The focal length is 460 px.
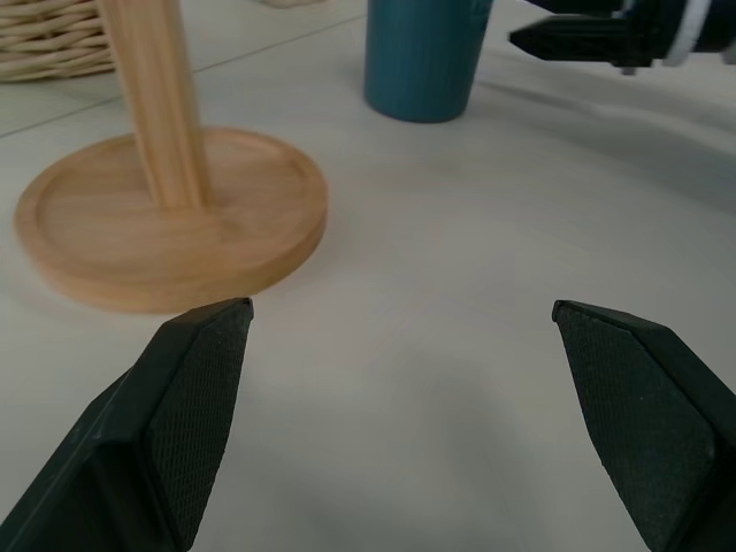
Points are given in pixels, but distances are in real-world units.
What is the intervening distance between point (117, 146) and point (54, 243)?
2.82 inches

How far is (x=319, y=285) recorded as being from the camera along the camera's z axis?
18.8 centimetres

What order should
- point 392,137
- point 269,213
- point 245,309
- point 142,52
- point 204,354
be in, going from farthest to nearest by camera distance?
1. point 392,137
2. point 269,213
3. point 142,52
4. point 245,309
5. point 204,354

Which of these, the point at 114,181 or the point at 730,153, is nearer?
the point at 114,181

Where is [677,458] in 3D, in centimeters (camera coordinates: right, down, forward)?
(4.4, 2.6, 6.4)

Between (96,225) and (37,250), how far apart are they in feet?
0.07

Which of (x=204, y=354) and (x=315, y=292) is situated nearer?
(x=204, y=354)

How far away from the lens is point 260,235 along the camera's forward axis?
190 mm

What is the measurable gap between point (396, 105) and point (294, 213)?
125mm

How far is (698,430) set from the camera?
0.06 metres

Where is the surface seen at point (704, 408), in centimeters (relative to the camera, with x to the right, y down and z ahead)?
(4.6, 1.8, 6.1)

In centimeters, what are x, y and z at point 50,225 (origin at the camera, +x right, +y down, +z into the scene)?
(-12.8, -2.1, 18.1)

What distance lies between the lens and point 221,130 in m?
0.24

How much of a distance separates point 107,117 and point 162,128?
0.470ft

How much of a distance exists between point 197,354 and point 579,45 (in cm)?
31.4

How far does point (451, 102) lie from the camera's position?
28.9 cm

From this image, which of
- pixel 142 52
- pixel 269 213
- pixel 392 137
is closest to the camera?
pixel 142 52

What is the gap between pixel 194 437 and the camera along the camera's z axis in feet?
0.23

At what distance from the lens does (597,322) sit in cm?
8.6

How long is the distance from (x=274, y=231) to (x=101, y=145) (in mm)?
108

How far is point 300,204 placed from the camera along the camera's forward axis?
0.685 feet

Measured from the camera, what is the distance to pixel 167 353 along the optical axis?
6.9cm

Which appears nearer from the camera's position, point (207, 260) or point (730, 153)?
point (207, 260)
